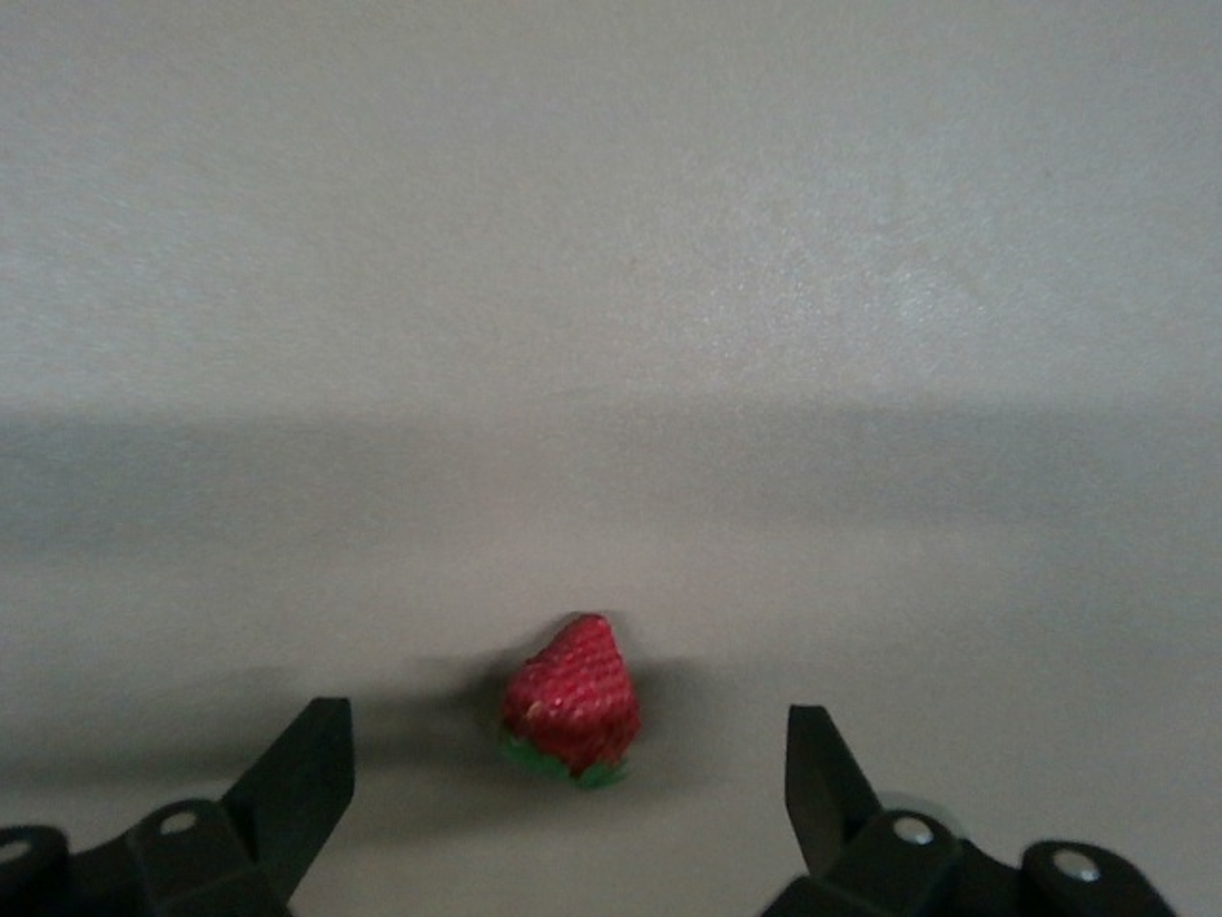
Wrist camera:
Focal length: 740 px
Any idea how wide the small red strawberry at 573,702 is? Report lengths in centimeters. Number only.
3.0
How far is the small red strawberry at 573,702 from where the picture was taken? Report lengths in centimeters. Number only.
16.0
